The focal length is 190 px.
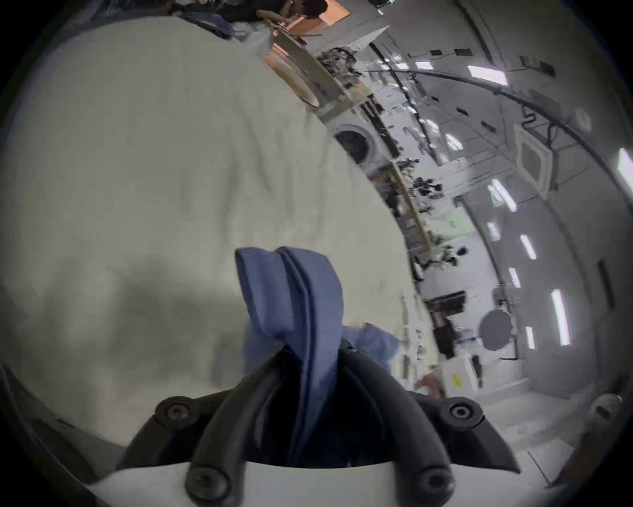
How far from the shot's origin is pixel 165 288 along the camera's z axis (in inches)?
6.22

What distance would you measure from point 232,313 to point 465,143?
29.738 feet

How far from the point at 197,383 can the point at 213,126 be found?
1.295 ft

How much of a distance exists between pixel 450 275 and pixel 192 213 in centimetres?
569.1

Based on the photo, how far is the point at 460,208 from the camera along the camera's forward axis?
15.088ft

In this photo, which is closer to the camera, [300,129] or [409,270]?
[300,129]

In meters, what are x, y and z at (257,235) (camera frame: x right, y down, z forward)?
(-0.094, -0.029, 0.289)

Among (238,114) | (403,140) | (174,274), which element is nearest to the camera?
(174,274)

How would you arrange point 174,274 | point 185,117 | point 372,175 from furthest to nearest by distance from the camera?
1. point 372,175
2. point 185,117
3. point 174,274

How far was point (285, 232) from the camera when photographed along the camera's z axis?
0.346 meters

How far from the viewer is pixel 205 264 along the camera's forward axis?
0.677ft

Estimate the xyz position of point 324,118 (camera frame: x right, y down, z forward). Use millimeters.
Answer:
(66, -1098, 1264)

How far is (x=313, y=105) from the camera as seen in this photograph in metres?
1.305

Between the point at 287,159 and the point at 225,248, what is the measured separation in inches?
11.61

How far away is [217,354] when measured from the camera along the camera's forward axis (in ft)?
0.598

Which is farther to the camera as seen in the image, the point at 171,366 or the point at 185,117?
the point at 185,117

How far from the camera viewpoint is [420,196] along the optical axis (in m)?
4.040

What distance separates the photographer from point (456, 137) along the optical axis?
5.441 meters

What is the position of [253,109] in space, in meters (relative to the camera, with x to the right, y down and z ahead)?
(-0.161, -0.368, 0.369)

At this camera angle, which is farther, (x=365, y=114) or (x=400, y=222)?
(x=400, y=222)

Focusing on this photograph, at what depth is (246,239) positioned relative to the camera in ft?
0.882

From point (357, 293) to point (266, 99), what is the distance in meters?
0.648

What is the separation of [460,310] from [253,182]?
23.722ft
